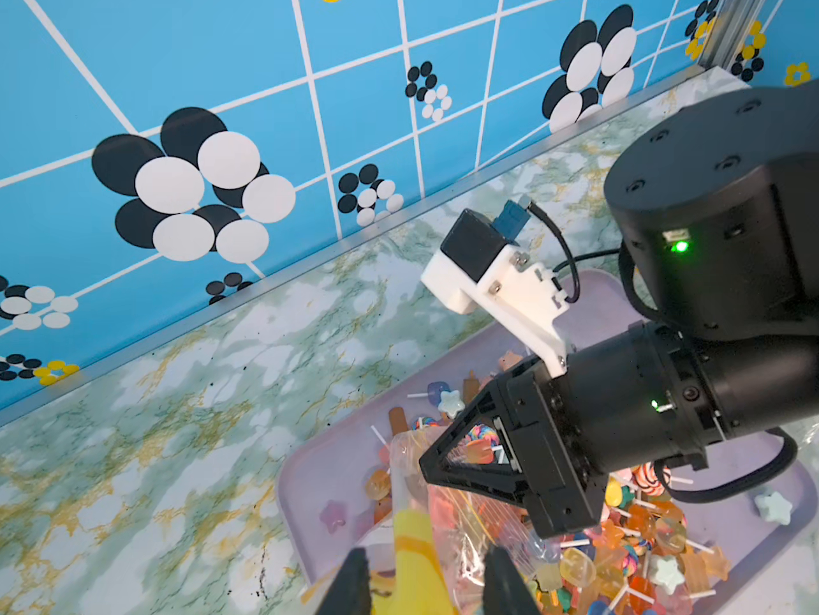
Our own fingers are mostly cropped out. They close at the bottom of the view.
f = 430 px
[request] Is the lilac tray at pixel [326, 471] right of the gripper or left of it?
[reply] left
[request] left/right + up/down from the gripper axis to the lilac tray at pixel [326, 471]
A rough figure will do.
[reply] left by 8cm; down by 19cm
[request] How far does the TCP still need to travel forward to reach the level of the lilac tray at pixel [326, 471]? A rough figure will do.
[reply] ~22cm
